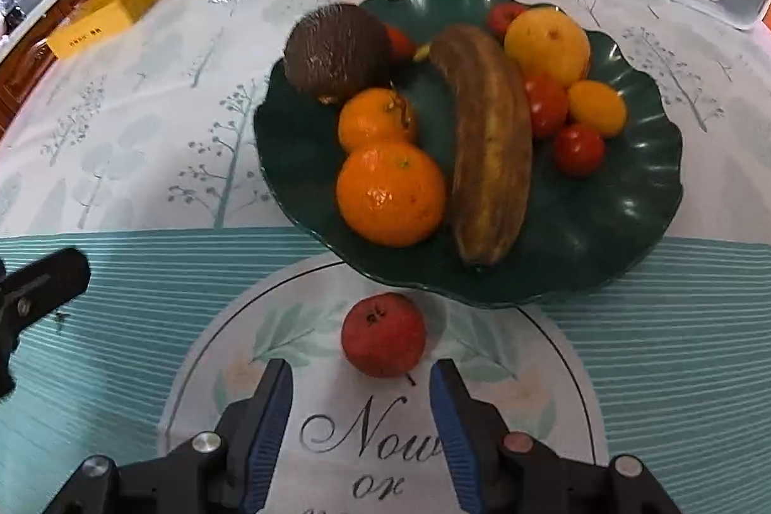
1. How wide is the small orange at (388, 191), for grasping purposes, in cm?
About 4.5 centimeters
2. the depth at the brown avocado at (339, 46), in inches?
About 6.6 inches
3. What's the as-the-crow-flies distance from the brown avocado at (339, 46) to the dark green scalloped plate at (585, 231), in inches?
About 5.8 inches
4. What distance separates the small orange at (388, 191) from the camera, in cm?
About 14.6 centimeters
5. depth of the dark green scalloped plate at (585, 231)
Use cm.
About 15.8 centimeters
